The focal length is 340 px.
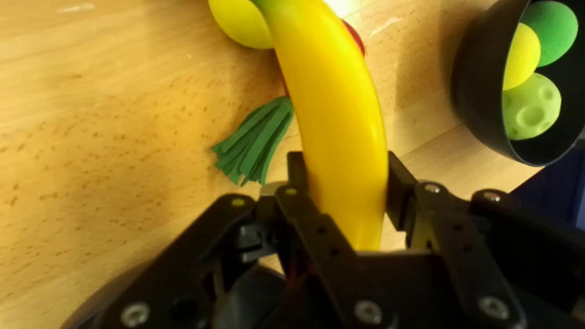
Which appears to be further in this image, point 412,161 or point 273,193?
point 412,161

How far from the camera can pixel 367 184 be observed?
0.454 ft

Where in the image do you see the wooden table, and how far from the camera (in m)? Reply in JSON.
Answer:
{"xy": [114, 118], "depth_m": 0.202}

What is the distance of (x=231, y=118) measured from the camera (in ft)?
0.759

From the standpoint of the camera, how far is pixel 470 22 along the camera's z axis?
31.7 cm

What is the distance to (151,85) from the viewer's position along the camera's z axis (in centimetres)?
20.8

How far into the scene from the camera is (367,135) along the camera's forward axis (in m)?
0.134

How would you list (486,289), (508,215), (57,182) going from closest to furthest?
(486,289) < (508,215) < (57,182)

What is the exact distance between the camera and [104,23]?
19.3 cm

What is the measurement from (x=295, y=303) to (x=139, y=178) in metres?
0.168

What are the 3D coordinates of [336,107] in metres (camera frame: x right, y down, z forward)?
(0.017, -0.023, 0.132)

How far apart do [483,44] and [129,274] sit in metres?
0.319

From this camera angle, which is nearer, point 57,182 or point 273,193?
point 273,193

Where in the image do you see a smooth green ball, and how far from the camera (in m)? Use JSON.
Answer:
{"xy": [555, 32], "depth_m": 0.291}

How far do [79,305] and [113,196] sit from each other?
0.233 feet

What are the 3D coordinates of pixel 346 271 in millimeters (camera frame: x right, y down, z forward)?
(12, 25, 78)

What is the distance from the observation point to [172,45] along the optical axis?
8.27 inches

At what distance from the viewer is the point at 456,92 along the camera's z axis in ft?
1.038

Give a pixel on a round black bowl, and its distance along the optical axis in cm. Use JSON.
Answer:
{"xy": [477, 92], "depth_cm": 28.3}
